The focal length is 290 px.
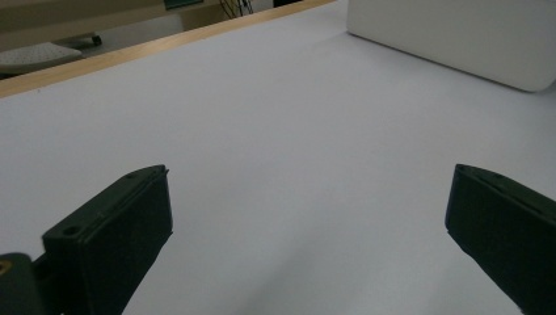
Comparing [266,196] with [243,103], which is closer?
[266,196]

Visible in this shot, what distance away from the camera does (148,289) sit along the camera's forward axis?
0.153 m

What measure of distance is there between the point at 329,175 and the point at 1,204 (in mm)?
229

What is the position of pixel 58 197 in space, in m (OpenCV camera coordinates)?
(-0.153, 0.028, 0.197)

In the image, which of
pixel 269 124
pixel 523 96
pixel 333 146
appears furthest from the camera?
pixel 523 96

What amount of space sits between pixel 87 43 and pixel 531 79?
2221 mm

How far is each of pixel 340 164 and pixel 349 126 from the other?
0.178 feet

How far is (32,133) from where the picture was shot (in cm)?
24.7

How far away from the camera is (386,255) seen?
171 millimetres

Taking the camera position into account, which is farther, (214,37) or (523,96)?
(214,37)

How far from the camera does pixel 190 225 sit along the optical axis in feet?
0.602

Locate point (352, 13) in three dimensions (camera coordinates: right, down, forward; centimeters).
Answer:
(10.7, -20.9, 41.2)

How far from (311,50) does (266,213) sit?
0.898 ft

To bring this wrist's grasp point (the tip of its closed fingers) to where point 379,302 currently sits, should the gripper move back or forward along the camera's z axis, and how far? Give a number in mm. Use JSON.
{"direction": "forward", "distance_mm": 37}

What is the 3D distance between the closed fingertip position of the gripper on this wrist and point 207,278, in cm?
8.9

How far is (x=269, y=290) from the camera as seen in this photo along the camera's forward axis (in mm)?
154

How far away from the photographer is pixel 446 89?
12.60 inches

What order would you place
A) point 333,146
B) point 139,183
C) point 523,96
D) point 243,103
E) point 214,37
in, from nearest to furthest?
1. point 139,183
2. point 333,146
3. point 243,103
4. point 523,96
5. point 214,37

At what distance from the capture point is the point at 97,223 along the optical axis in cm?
6.2

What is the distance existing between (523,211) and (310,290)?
115mm

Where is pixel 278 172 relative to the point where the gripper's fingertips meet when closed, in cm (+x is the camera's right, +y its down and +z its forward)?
(-0.9, 0.4, 10.7)

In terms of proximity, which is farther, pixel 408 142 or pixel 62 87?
pixel 62 87

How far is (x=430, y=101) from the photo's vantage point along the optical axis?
0.988 feet

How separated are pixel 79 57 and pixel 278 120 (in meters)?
1.746

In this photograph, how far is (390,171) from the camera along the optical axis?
0.735 feet

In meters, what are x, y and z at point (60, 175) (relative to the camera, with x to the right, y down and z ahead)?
(-0.163, 0.013, 0.212)

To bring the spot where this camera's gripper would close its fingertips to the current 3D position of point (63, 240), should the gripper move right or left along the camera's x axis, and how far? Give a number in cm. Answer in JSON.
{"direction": "left", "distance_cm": 5.2}
